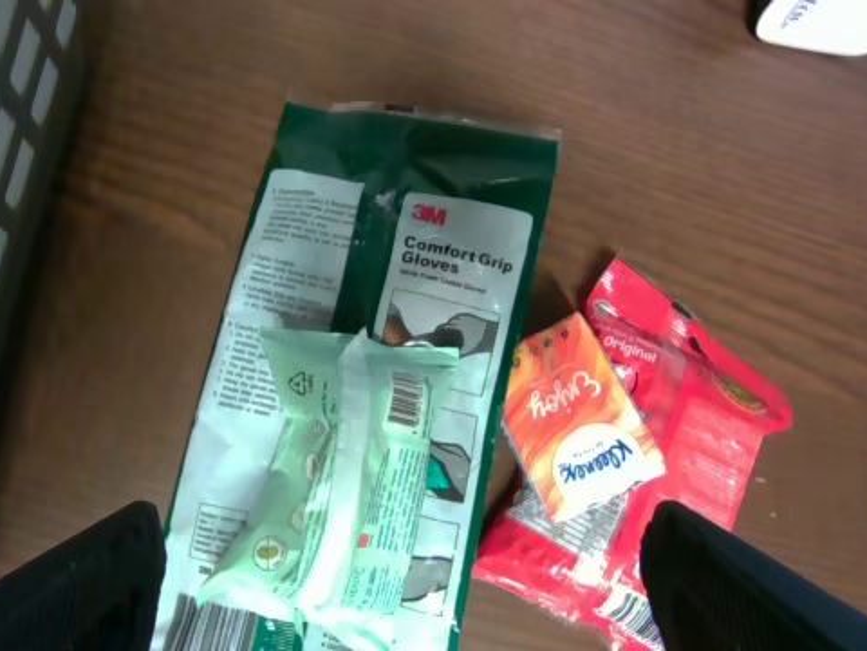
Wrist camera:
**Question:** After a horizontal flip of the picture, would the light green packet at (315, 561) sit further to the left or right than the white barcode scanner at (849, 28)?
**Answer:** right

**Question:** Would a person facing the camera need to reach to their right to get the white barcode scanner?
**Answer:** no

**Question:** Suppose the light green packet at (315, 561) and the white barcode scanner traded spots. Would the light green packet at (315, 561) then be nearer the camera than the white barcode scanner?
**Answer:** no

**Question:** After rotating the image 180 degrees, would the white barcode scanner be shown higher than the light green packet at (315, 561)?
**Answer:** no

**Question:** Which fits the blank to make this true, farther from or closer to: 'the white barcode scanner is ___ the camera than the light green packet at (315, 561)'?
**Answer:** farther from

